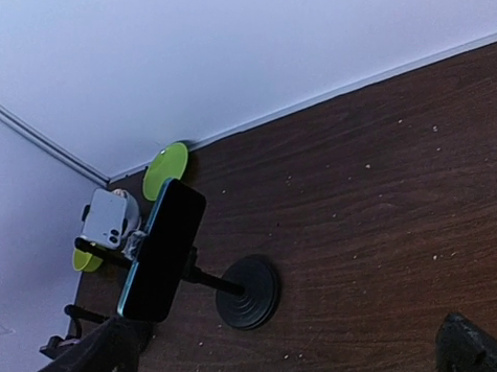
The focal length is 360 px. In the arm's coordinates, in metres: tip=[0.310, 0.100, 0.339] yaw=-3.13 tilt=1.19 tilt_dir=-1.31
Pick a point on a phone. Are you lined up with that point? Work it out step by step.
Phone: at (156, 271)
Where the gripper would land if it went straight down: (447, 367)
Offset right in the image ≈ -0.214 m
Offset up in the image ≈ 0.098 m
Image right, in the arm's axes = (cos(yaw), sin(yaw)) = (cos(-3.13), sin(-3.13)) = (-1.000, -0.012)
Image up, in the arm's axes = (-sin(yaw), cos(yaw)) = (0.012, -1.000)
Move = offset right × image right + offset up × image up = -0.214 × (-1.000, -0.012) + 0.098 × (0.012, -1.000) = (0.215, -0.095) m
Goal = tip + move = (0.310, 0.100) + (0.215, -0.095) = (0.525, 0.005) m
Distance to move = √(0.215² + (-0.095)²) = 0.235 m
Lined up (within 0.02 m)? 0.235 ≥ 0.02, so no
